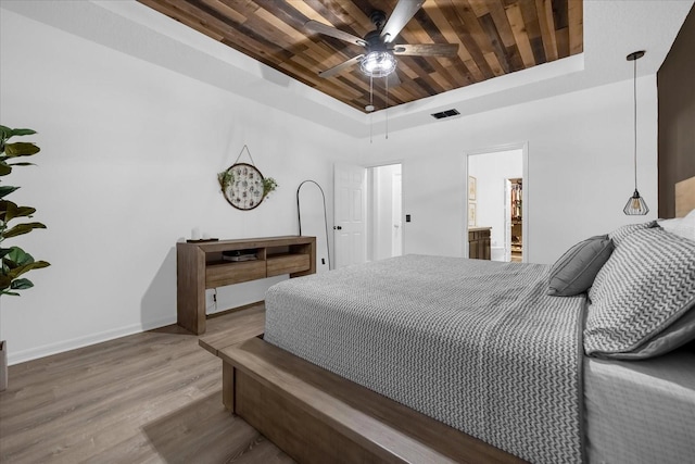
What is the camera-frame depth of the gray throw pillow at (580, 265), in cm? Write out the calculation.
Opposite edges: (598, 235), (558, 296)
True size across the view ≈ 33.3 cm
Size in pixels = √((598 - 558)² + (296 - 235)²) = 73 px
Focal length ≈ 310 px
Depth = focal length · true size / size in pixels = 310 · 33.3 / 73 = 141.4 cm
